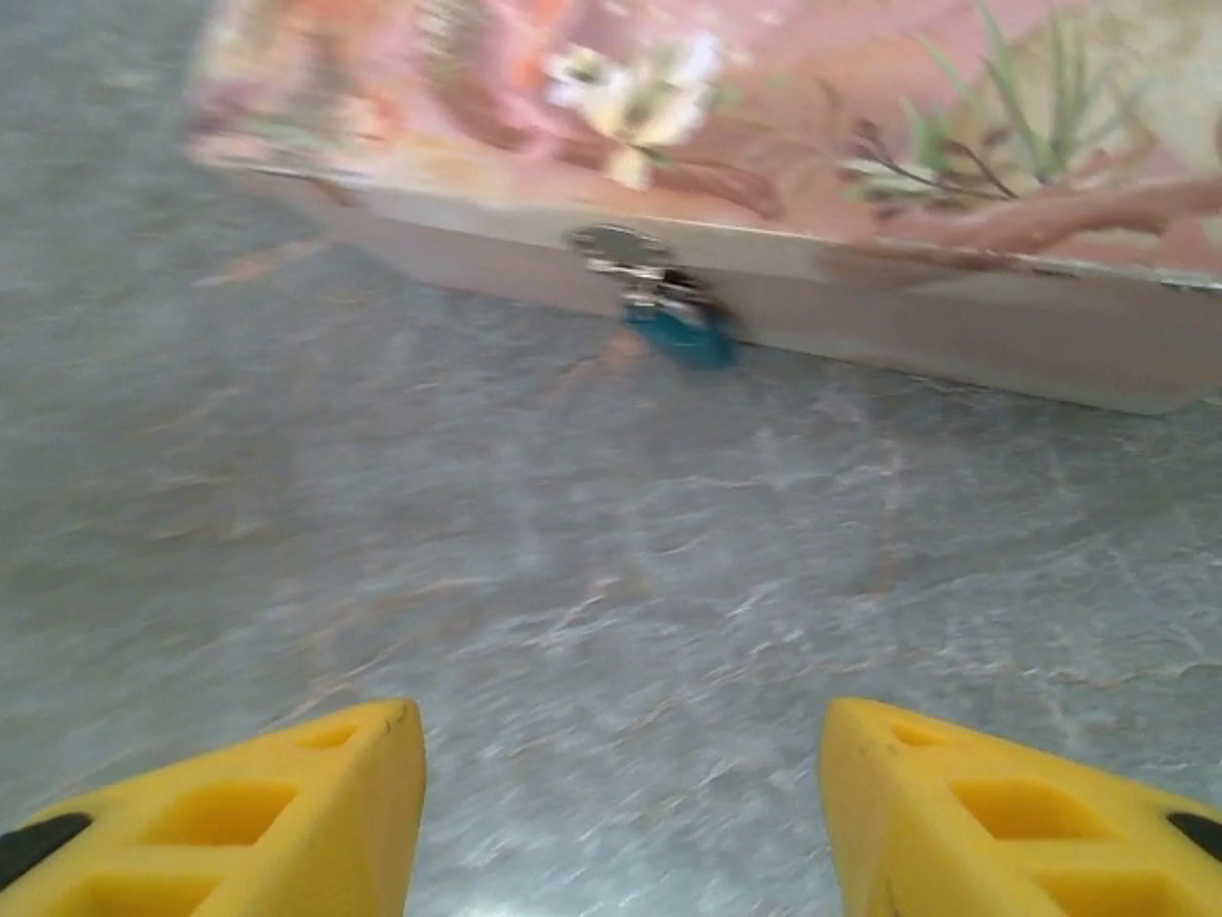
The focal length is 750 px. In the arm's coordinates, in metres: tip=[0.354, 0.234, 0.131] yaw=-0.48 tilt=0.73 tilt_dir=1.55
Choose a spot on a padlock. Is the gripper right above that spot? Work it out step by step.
Padlock: pixel (678, 331)
Spot straight below the gripper: (779, 658)
Error right in the picture: about -0.015 m
Error up in the picture: about 0.080 m
Picture right, in the arm's axes = (cos(yaw), sin(yaw)) = (cos(-0.48), sin(-0.48)) = (0.887, -0.462)
Picture up, in the arm's axes = (-sin(yaw), cos(yaw)) = (0.462, 0.887)
Move = error right * picture right + error up * picture up = -0.015 * (0.887, -0.462) + 0.080 * (0.462, 0.887) = (0.024, 0.078) m
New position = tip + move = (0.354, 0.234) + (0.024, 0.078) = (0.378, 0.312) m
Distance to move = sqrt(0.024^2 + 0.078^2) = 0.082 m
Lined up (within 0.02 m)? 0.082 >= 0.02, so no
